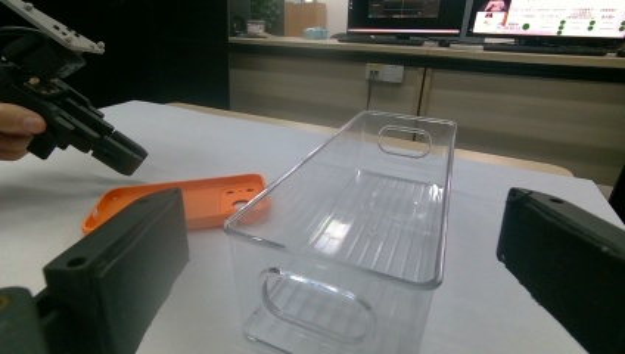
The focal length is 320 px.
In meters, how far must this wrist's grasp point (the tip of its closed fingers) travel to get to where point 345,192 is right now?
0.23

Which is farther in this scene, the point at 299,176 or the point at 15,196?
the point at 15,196

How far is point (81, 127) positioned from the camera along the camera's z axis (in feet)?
0.98

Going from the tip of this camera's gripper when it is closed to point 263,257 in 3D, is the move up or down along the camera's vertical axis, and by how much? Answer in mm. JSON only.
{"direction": "down", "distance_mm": 31}

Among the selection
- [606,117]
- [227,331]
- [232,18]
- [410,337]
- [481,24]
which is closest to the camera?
[410,337]

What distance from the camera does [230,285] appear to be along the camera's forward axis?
217 millimetres

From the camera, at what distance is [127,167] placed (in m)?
0.32

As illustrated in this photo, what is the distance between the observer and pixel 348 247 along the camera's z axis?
0.26 meters

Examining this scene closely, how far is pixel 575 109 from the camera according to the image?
4.136ft

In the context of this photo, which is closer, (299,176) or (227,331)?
(227,331)

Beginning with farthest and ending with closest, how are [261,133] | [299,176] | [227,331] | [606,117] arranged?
1. [606,117]
2. [261,133]
3. [299,176]
4. [227,331]

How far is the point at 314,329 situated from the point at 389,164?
250 mm

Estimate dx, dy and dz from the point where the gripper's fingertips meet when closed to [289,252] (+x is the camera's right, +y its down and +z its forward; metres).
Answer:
(-0.019, 0.027, 0.030)

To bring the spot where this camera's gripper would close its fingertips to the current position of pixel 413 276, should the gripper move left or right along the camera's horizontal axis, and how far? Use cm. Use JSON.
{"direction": "right", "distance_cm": 6.4}

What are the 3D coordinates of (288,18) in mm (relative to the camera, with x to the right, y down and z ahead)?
(-172, -1134, 2295)

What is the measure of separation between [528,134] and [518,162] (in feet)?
3.57

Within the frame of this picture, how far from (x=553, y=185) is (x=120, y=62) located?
150.8 cm

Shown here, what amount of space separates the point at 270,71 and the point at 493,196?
1.53 metres

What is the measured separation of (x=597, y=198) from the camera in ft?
1.12

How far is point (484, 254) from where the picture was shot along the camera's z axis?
9.91 inches

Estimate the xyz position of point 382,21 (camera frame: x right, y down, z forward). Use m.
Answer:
(0.384, -0.845, 1.740)

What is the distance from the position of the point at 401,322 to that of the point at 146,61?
5.458 feet

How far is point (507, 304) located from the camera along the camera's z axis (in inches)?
8.15

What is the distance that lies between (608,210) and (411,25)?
1.61m

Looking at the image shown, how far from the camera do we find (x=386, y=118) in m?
0.35

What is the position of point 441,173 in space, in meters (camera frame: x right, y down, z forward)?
(0.140, -0.003, 0.346)

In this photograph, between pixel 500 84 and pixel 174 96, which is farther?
pixel 174 96
